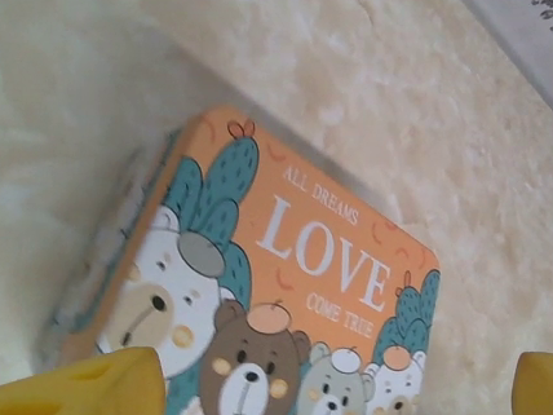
Say whether the box lid seen at [279, 291] is less than 0.09 m from the pincer tips. Answer: no
